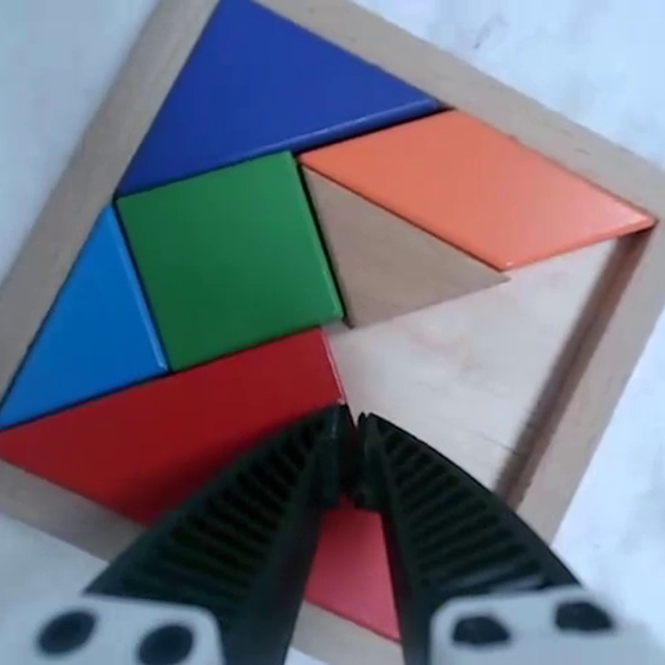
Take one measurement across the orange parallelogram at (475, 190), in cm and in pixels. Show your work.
True size ~ 2.8 cm
Endpoints: (448, 243), (505, 136)
Apparent size = sqrt((505 - 448)**2 + (243 - 136)**2) = 121 px
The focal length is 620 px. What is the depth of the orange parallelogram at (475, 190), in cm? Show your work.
Depth = focal length * true size / apparent size = 620 * 2.8 / 121 = 14.3 cm
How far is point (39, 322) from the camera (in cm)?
13.4
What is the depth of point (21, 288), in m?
0.135
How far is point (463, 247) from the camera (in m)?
0.141
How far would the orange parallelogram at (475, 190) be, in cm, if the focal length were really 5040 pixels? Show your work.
Depth = focal length * true size / apparent size = 5040 * 2.8 / 121 = 116.6 cm
